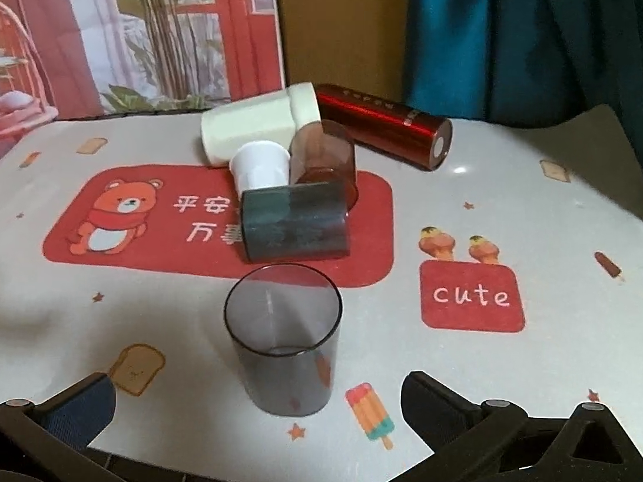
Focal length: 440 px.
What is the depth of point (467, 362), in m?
0.301
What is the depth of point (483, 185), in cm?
44.3
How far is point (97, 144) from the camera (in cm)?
60.3
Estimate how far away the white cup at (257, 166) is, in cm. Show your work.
Actual size ≈ 5.9 cm
Opposite edges: (232, 174), (289, 157)
Size in the image = √((289 − 232)² + (174 − 157)²) = 59 px
Depth = focal length × actual size ÷ size in the image = 440 × 5.9 ÷ 59 = 44.0 cm
